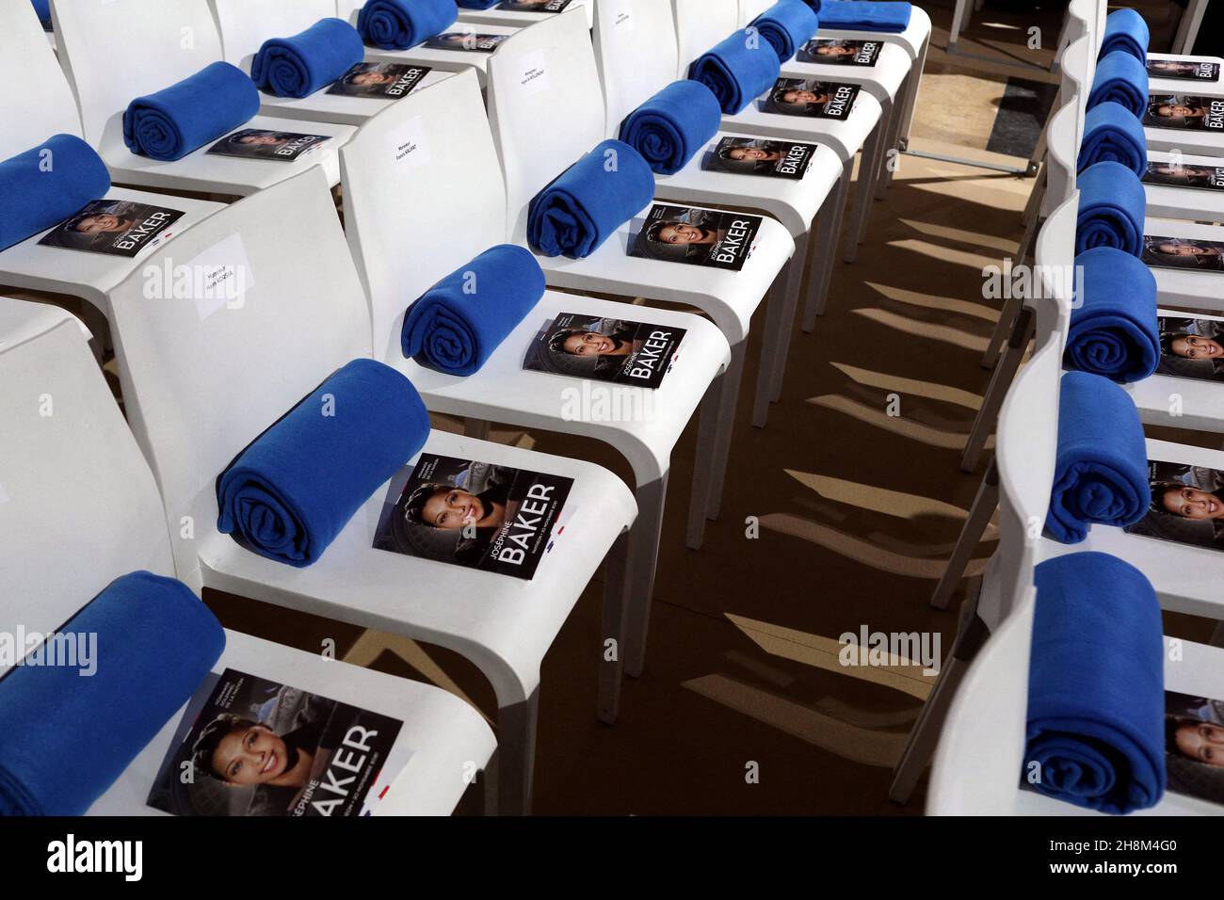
Find the true width of the rolled blue blanket near (1096, 686).
1) 0.12 m 2) 0.01 m 3) 0.06 m 4) 0.03 m

1

If you measured the longest edge of the printed program booklet near (274, 752) and of the chair backrest near (233, 339), which would be greater?
1) the chair backrest 2) the printed program booklet

1

What's the physical length of the chair seat near (443, 586)?
1) 0.93 m 2) 0.31 m 3) 0.64 m 4) 0.44 m

4

Could you tell me the width of the printed program booklet near (274, 752)?
1) 0.08 m 2) 0.12 m

2

